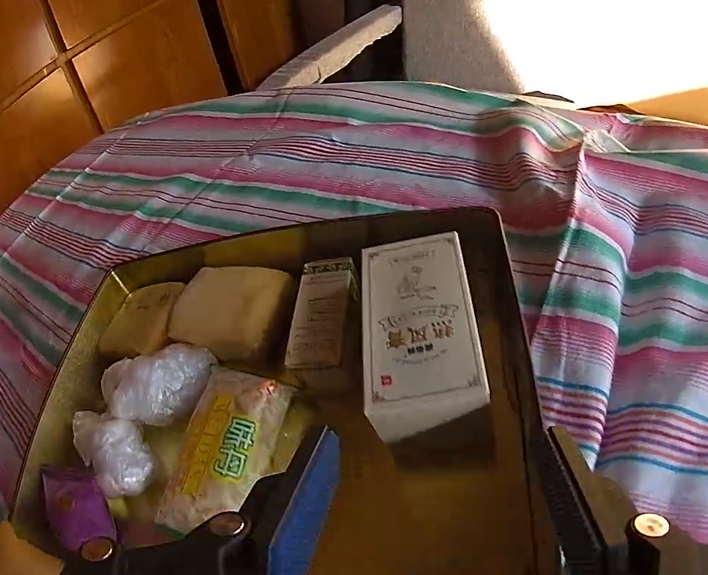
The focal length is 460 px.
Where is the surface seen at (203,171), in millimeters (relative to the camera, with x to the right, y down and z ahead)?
(-169, -127, 480)

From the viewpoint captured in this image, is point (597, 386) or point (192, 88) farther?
point (192, 88)

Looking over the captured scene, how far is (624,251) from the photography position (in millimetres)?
267

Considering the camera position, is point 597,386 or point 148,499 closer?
point 597,386

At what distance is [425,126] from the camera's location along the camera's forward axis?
1.383 ft

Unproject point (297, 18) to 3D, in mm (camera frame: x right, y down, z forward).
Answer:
(-210, -831, 1255)

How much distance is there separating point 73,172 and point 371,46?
680 millimetres

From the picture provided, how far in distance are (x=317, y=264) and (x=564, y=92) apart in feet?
2.517

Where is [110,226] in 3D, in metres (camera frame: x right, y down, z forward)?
(-0.278, -0.071, 0.468)

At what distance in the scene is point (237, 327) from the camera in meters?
0.263

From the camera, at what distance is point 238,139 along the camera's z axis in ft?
1.659

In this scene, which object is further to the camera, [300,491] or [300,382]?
[300,382]

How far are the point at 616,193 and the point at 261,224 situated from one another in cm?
28.9

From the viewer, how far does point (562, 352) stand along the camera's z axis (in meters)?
0.224

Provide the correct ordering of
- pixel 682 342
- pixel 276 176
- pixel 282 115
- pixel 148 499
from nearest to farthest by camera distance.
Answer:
1. pixel 682 342
2. pixel 148 499
3. pixel 276 176
4. pixel 282 115

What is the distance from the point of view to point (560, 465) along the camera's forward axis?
0.087 m

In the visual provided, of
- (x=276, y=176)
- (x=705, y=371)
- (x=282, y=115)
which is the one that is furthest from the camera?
(x=282, y=115)

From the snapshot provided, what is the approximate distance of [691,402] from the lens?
18.2cm

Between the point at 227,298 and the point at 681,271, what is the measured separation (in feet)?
0.949

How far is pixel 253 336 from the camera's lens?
26.1 cm

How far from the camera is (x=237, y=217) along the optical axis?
399 millimetres

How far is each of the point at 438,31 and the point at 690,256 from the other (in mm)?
797

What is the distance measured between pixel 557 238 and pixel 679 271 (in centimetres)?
8.6
